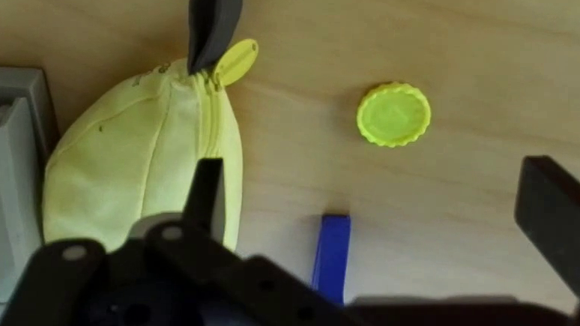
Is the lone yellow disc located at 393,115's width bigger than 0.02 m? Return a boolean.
True
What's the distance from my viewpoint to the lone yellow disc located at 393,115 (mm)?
246
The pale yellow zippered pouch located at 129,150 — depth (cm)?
22.4
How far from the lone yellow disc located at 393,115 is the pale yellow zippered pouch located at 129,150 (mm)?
115
